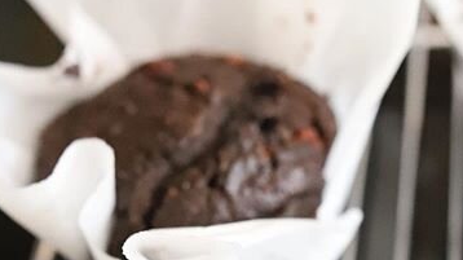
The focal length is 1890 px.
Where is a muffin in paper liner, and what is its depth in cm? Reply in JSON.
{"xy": [179, 5], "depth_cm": 44.8}
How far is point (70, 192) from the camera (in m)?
0.384
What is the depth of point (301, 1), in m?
0.432
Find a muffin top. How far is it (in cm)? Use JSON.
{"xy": [202, 142], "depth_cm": 39.7}
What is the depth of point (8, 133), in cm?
42.0
